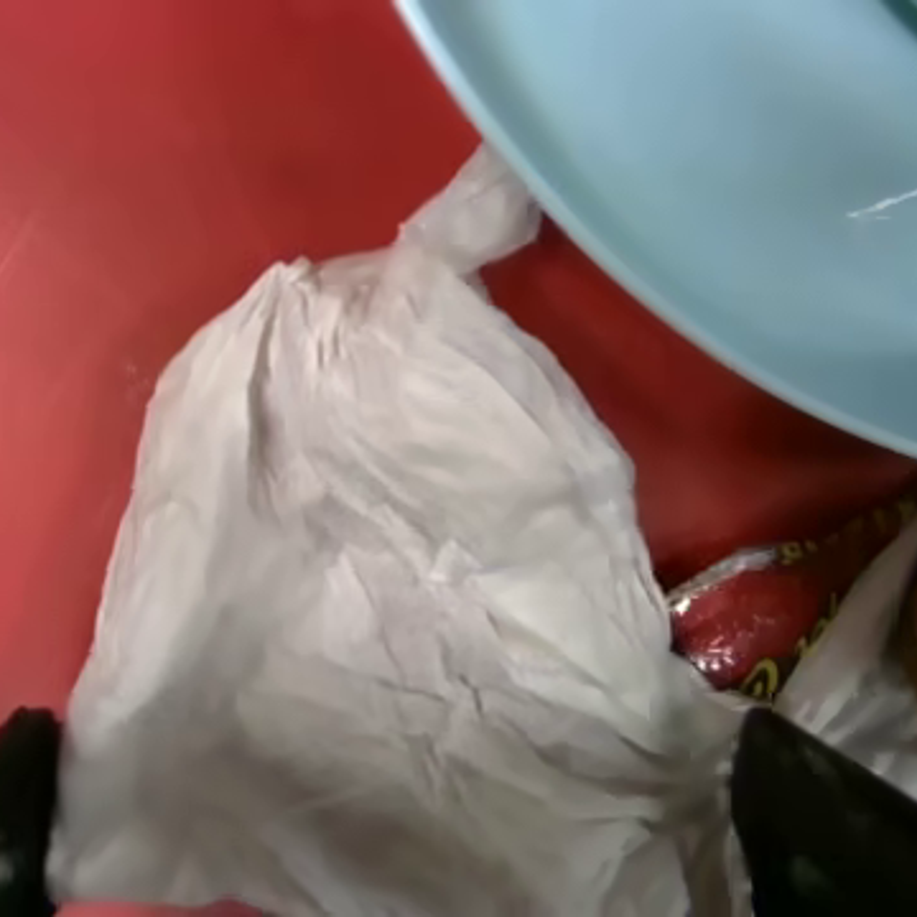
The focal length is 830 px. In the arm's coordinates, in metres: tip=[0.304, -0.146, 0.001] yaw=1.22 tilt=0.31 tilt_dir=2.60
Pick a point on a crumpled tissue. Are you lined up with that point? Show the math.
Crumpled tissue: at (357, 640)
Going straight down, the gripper lands at: (397, 753)
Error right in the image ≈ -0.005 m
Error up in the image ≈ 0.016 m
Image right, in the arm's axes = (cos(yaw), sin(yaw)) = (cos(1.22), sin(1.22)) = (0.344, 0.939)
Image up, in the arm's axes = (-sin(yaw), cos(yaw)) = (-0.939, 0.344)
Move = error right × image right + error up × image up = -0.005 × (0.344, 0.939) + 0.016 × (-0.939, 0.344) = (-0.017, 0.001) m
Target = tip + move = (0.304, -0.146) + (-0.017, 0.001) = (0.287, -0.145) m
Length of the move = √((-0.017)² + 0.001²) = 0.017 m
Lined up (within 0.02 m)? 0.017 < 0.02, so yes
